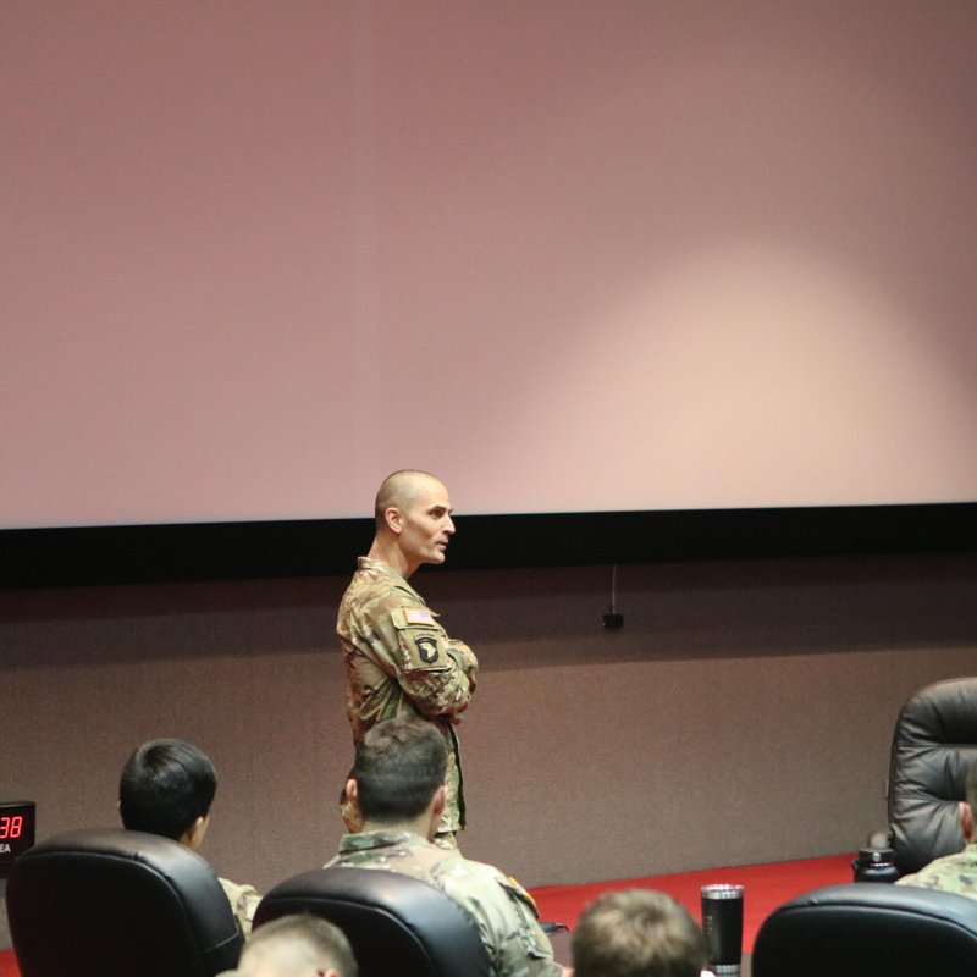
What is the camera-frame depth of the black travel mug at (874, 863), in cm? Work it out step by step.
Edges: (851, 865), (896, 865)
Actual size across the line of sight ≈ 9.8 cm
Apparent size = 896 - 851 = 45 px
Focal length ≈ 3630 px
Depth = focal length · actual size / apparent size = 3630 · 9.8 / 45 = 790.5 cm
